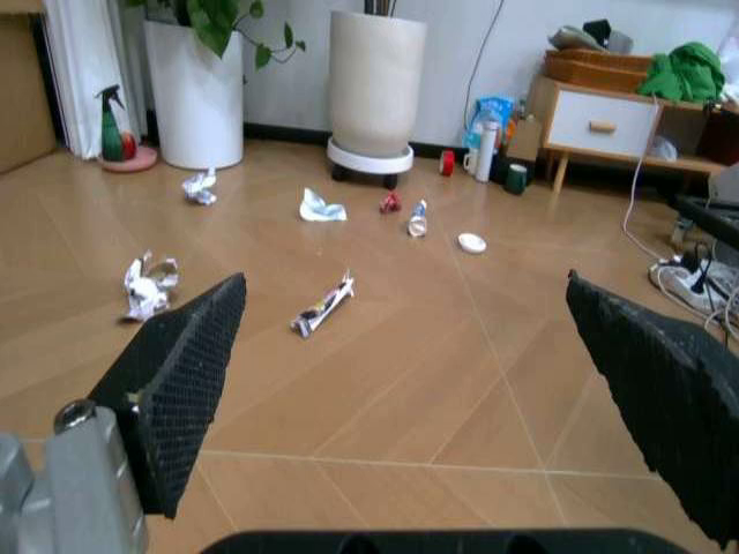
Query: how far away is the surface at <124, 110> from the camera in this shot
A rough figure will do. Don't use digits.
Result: one hundred fifty-three centimetres
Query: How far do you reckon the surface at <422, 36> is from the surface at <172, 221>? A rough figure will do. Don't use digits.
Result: one hundred six centimetres
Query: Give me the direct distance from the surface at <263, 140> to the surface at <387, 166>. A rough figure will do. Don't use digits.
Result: eighty centimetres
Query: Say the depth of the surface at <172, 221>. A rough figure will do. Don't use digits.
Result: one hundred twenty centimetres
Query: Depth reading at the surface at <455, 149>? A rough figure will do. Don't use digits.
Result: two hundred six centimetres
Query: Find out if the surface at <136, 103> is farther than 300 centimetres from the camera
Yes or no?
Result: no
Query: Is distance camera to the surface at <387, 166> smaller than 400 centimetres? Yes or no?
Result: yes
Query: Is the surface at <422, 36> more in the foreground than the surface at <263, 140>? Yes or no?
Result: yes
